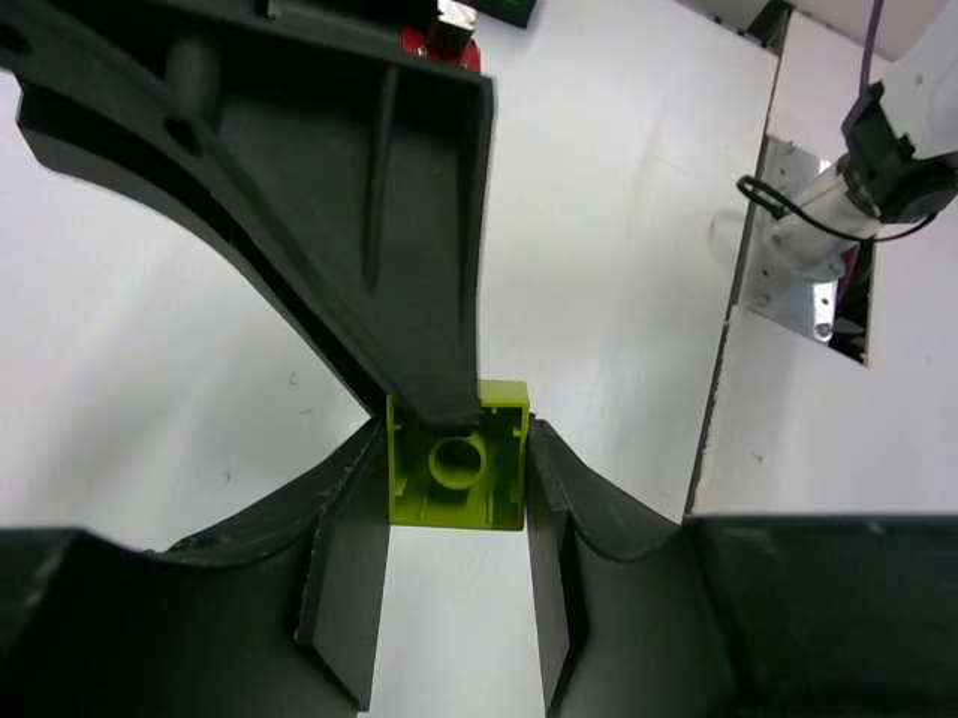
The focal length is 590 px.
Need the left-right offset of the bright green lego wrt the fingertips. Report lengths in mm. A rough figure will do.
1 mm to the left
If I'm looking through this camera, how far away is the bright green lego (mm)? A rough figure will do.
134 mm
